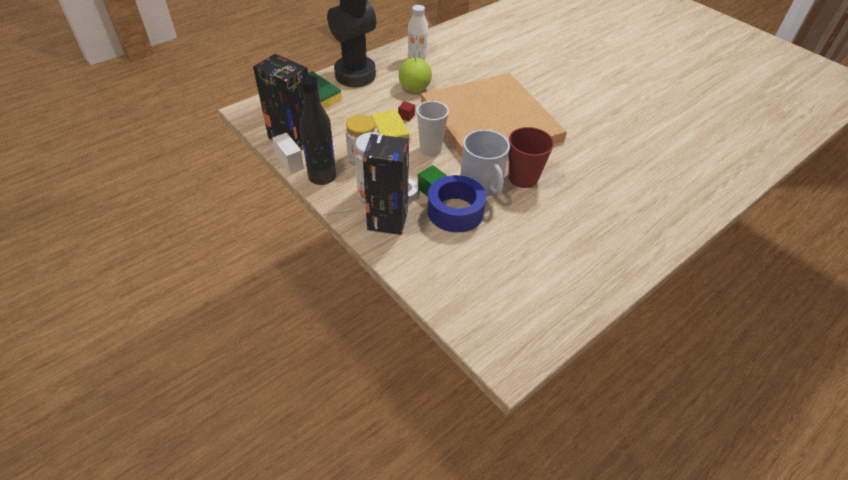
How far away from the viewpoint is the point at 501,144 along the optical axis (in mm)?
1170

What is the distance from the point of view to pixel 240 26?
3109 millimetres

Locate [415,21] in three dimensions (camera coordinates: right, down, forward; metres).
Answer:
(-0.021, -0.544, 1.420)

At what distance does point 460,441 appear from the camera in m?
1.610

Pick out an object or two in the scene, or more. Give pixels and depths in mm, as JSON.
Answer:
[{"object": "block", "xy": [288, 153], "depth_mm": 1175}, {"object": "mug", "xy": [485, 167], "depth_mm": 1123}]

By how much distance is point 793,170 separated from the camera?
128.9 centimetres

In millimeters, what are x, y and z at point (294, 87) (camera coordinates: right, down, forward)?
(-261, -307, 1148)

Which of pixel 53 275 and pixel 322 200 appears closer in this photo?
pixel 322 200

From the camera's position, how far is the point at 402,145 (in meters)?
0.993

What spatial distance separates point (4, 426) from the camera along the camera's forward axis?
1596 mm

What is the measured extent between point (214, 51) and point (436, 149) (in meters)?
2.156

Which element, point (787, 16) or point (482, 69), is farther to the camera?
point (787, 16)

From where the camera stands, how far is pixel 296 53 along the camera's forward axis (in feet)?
9.659

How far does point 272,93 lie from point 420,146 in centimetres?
32.9

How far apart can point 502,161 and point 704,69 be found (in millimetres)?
792

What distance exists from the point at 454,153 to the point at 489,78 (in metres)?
0.277

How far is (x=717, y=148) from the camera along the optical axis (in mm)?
1314

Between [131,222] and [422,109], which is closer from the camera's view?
[422,109]
